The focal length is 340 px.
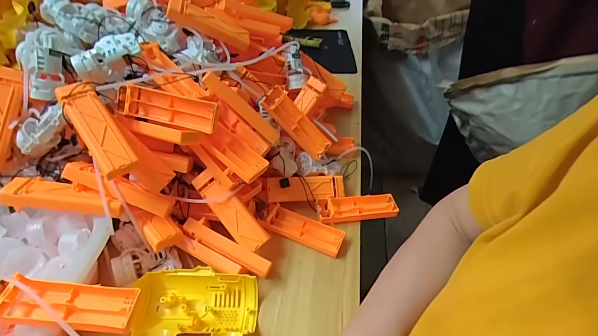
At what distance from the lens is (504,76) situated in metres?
0.573

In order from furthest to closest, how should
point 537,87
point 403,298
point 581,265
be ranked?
point 537,87 → point 403,298 → point 581,265

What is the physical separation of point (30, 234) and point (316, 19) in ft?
2.843

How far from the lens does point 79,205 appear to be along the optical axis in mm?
347

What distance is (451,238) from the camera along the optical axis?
340 mm

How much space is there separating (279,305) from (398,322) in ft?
0.427

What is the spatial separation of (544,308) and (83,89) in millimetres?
414

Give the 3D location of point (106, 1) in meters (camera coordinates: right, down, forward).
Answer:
(-0.271, -0.235, 0.484)

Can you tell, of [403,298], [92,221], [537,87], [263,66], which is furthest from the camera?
[537,87]

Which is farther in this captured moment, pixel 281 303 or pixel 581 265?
pixel 281 303

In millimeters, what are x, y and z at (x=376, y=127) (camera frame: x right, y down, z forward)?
(302, -157, 1334)

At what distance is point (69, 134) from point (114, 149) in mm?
78

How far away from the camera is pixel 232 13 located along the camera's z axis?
1.567ft

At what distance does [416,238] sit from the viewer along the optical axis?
14.16 inches

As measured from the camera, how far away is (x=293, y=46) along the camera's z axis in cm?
51.8

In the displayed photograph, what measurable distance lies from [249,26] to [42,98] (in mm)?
269

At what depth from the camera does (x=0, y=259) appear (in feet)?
0.995

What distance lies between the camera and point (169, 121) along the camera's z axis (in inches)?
14.82

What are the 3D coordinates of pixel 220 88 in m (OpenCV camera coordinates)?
(-0.088, -0.088, 0.384)

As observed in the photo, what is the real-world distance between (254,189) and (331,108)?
272 millimetres

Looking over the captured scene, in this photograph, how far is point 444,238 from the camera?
0.343 m

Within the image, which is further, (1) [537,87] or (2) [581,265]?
(1) [537,87]

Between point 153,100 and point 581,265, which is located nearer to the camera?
point 581,265
